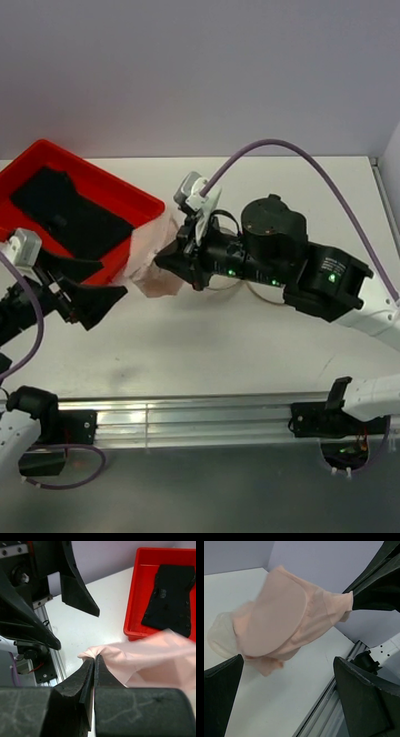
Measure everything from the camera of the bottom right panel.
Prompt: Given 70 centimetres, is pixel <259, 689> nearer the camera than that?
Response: Yes.

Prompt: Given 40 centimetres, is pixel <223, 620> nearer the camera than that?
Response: No.

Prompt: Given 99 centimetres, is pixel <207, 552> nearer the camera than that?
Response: Yes.

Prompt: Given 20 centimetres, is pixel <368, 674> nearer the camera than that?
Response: Yes.

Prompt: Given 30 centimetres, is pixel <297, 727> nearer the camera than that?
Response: No.

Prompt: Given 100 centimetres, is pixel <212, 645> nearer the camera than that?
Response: Yes.

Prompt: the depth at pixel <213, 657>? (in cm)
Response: Roughly 46.5 centimetres.

